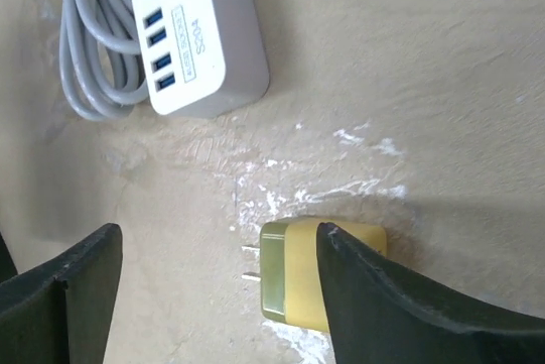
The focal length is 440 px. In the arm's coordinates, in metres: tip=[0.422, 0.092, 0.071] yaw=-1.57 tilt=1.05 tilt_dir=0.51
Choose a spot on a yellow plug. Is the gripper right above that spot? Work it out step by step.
Yellow plug: at (297, 280)
Where the gripper would land: (276, 220)
Offset right in the picture ≈ 0.012 m
Offset up in the picture ≈ -0.022 m
Picture right, in the arm's axes = (cos(yaw), sin(yaw)) = (cos(-1.57), sin(-1.57)) = (0.001, -1.000)
Picture up, in the arm's axes = (-sin(yaw), cos(yaw)) = (1.000, 0.001)
Move = offset right × picture right + offset up × picture up = 0.012 × (0.001, -1.000) + (-0.022) × (1.000, 0.001) = (-0.022, -0.012) m
Target = tip + move = (0.422, 0.092) + (-0.022, -0.012) = (0.400, 0.080) m
Length of the move = √((-0.022)² + (-0.012)²) = 0.025 m
Lined up (within 0.02 m)? 0.025 ≥ 0.02, so no
